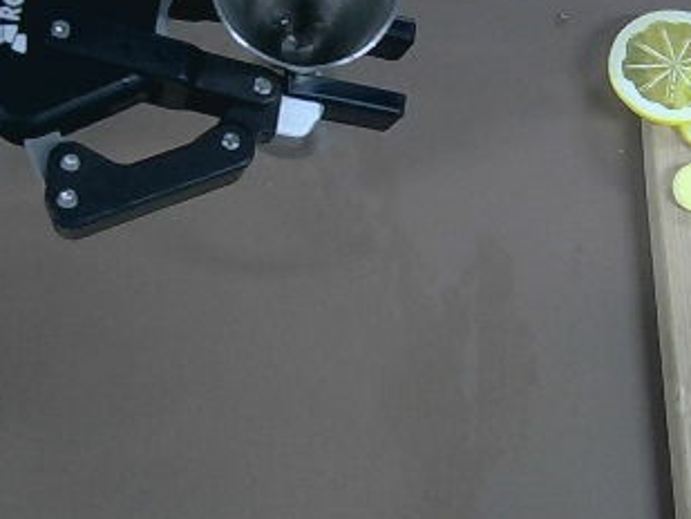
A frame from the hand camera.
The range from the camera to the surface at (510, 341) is 18.2 in.
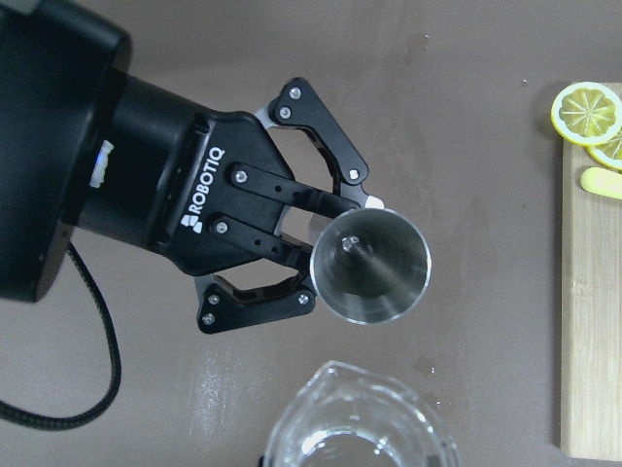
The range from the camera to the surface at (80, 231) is 17.8 in.
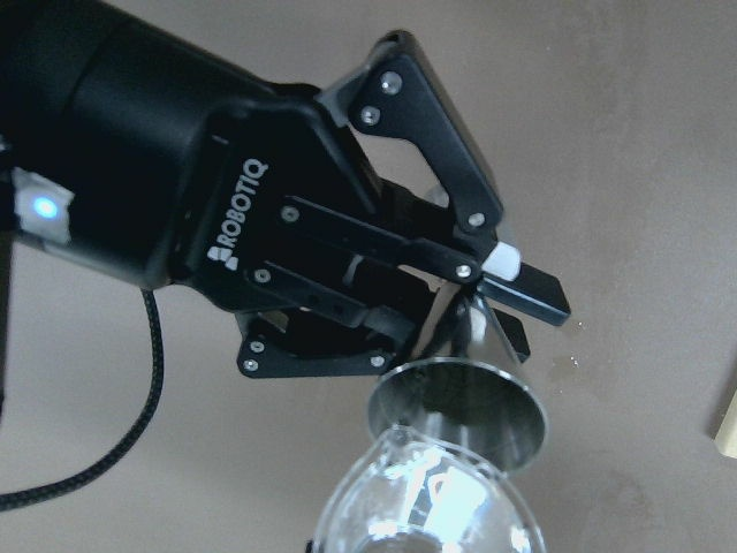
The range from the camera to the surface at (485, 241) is 6.1 in.
